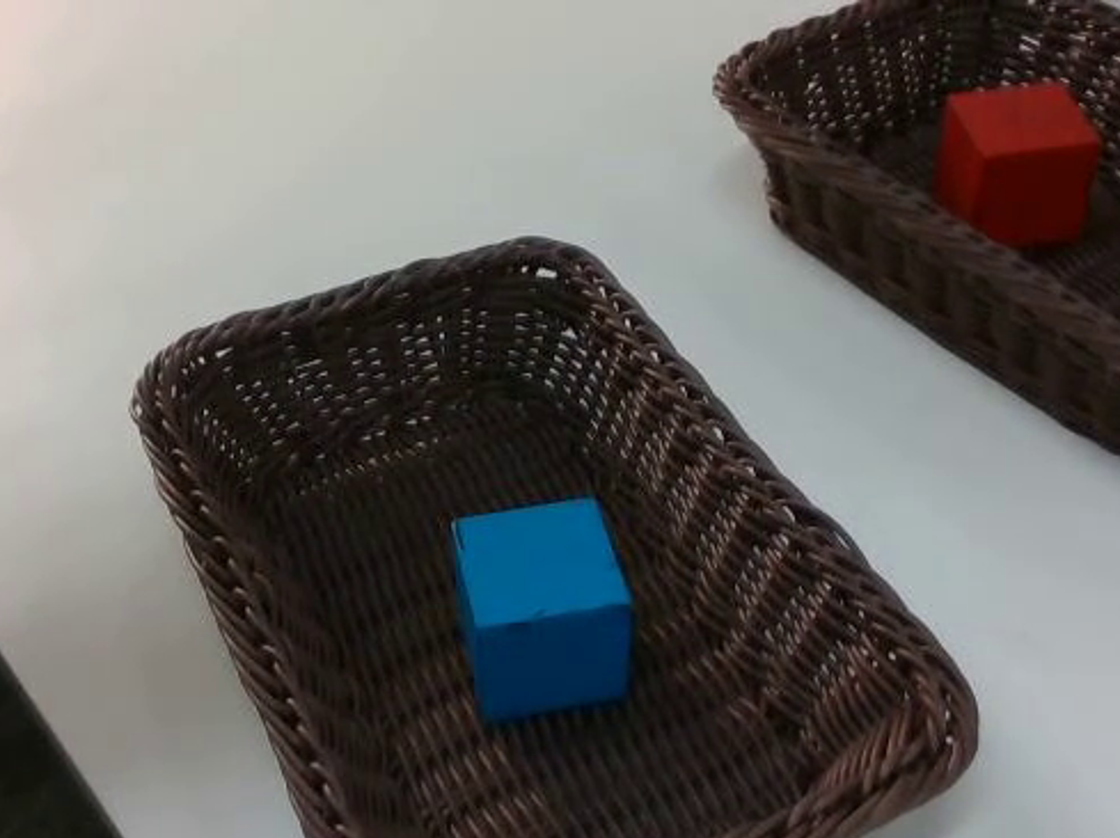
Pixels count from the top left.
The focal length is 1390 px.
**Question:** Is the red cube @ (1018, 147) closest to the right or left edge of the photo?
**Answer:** right

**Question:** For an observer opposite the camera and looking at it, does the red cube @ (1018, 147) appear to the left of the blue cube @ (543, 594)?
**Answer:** yes

